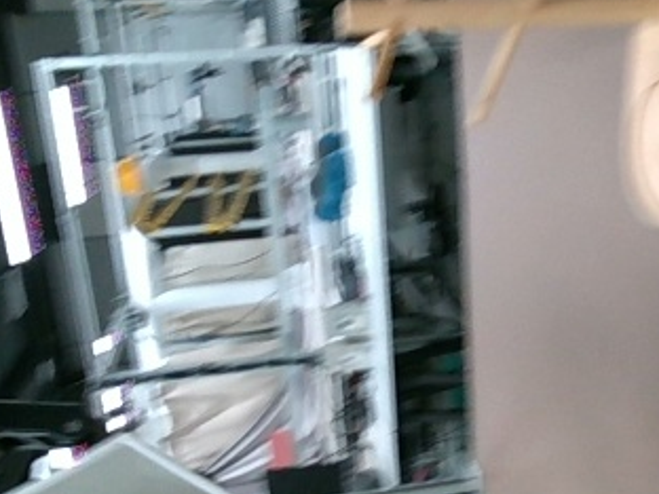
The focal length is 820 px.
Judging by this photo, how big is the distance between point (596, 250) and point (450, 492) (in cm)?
78.2

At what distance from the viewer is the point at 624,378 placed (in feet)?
2.842

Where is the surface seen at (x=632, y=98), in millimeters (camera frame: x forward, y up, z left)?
(797, 147, -300)

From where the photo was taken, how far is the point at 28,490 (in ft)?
0.714

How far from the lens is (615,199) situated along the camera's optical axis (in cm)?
85.8

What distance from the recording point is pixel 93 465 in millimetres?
221

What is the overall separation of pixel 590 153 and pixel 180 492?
0.788 m

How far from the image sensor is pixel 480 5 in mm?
654

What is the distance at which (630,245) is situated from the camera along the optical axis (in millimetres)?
831

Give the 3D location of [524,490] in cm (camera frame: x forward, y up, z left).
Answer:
(127.0, -39.5, -31.5)

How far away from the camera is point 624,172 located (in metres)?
0.830

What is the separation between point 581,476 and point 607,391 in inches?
6.37

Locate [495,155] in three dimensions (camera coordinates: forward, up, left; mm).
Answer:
(1270, 142, -259)

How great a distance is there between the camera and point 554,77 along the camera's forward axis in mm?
1003

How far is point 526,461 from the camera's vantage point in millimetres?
1242
